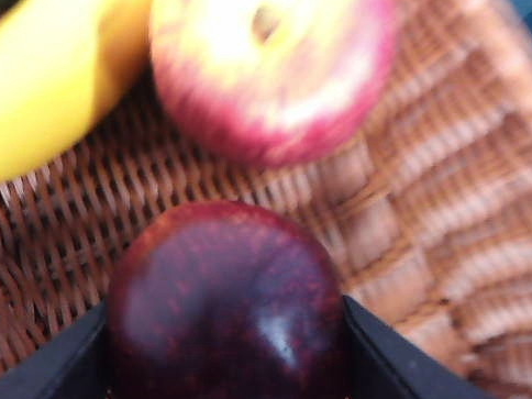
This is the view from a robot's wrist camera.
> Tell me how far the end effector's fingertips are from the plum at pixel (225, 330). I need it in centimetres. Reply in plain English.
The distance separating the plum at pixel (225, 330) from the fingertips is 3.4 centimeters.
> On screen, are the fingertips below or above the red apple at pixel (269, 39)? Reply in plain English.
In the camera image, the fingertips are below the red apple at pixel (269, 39).
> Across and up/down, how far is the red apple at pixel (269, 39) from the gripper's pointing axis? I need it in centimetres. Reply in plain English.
Aligning the claw with the red apple at pixel (269, 39) in gripper coordinates takes 1.0 centimeters right and 6.3 centimeters up.
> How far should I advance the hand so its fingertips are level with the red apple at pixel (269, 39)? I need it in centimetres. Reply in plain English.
The approach depth from the fingertips to the red apple at pixel (269, 39) is about 2.7 centimeters.
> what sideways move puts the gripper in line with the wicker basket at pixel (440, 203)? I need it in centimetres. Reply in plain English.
Measured sideways from the fingers, the position of the wicker basket at pixel (440, 203) is 6.8 centimeters right.
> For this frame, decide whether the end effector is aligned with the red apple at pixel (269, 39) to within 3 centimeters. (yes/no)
No.
